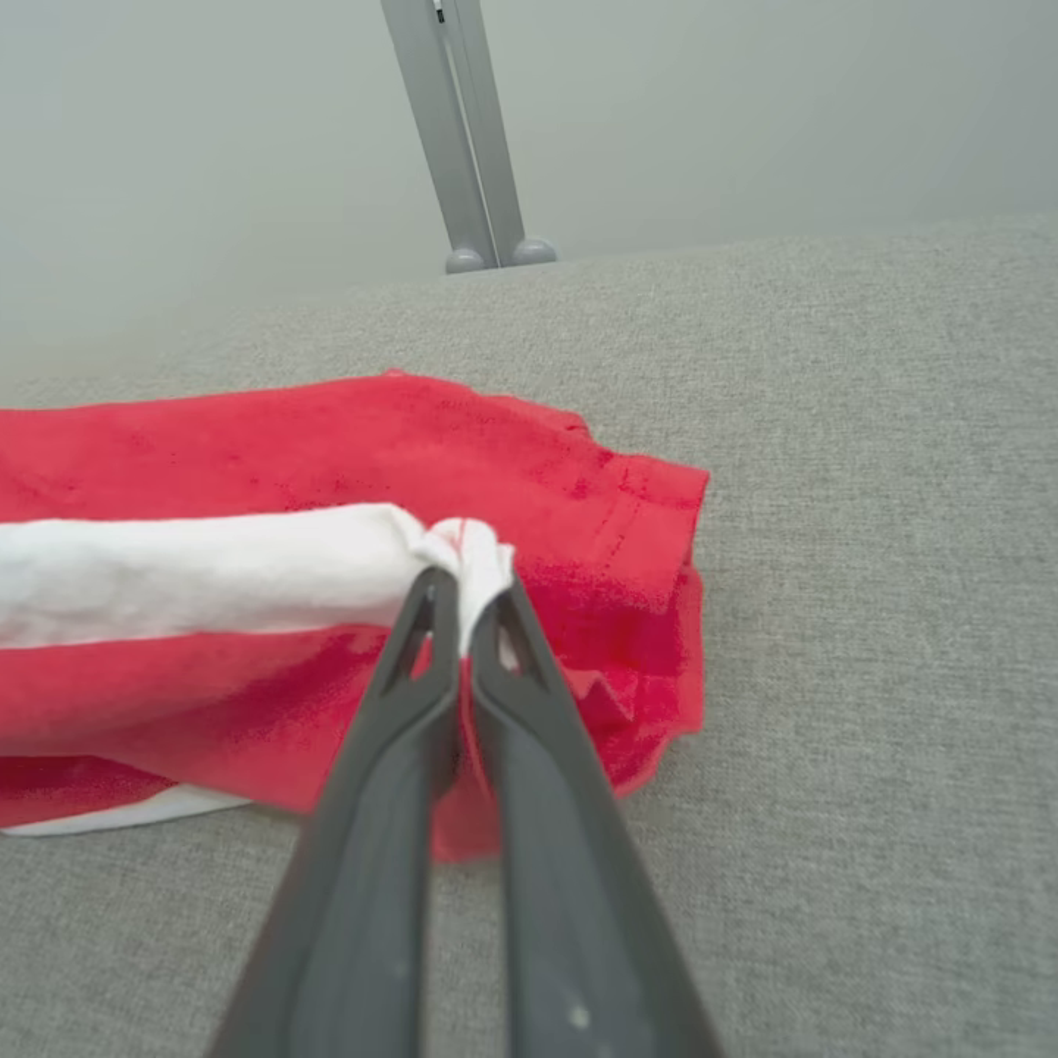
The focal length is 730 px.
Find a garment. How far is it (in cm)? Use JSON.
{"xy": [43, 607], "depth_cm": 13.6}
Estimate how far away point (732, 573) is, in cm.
19.4
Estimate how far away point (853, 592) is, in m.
0.181
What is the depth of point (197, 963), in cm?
16.6
